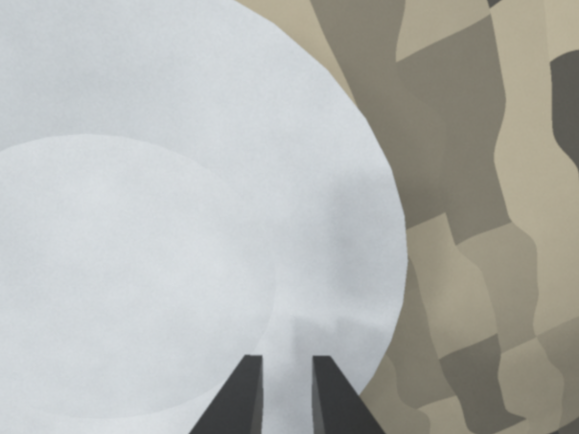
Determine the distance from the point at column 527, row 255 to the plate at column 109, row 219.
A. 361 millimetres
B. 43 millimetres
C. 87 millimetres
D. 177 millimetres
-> D
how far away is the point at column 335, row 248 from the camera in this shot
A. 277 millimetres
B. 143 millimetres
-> B
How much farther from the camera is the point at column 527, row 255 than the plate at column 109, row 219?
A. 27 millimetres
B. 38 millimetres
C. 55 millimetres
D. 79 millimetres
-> C
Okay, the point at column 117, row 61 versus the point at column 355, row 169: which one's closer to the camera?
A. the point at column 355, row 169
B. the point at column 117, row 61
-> B
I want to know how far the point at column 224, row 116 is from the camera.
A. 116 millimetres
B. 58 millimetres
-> A
